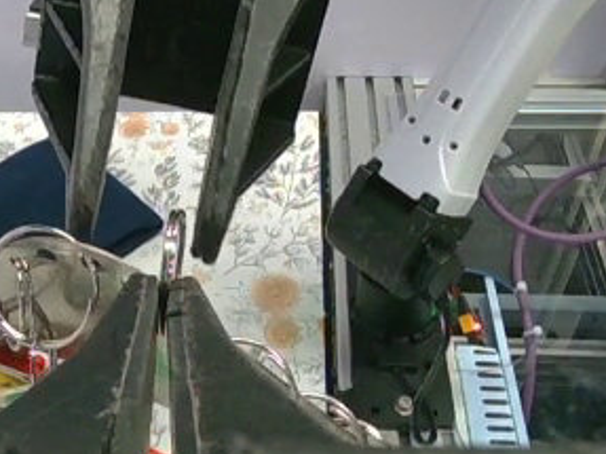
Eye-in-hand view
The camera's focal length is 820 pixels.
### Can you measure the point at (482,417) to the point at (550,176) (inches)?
11.9in

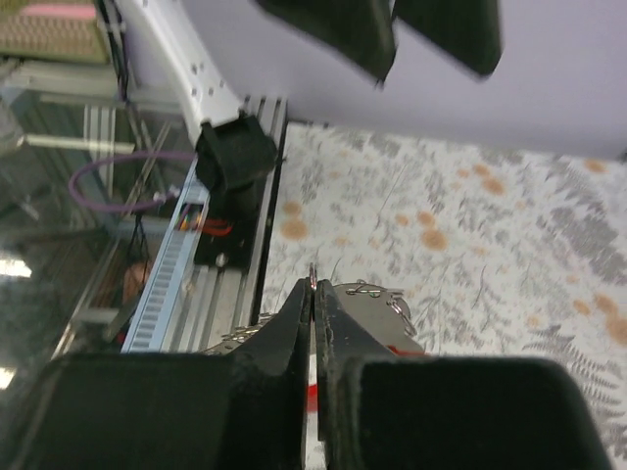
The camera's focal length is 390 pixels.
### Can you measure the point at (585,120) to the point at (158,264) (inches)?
32.2in

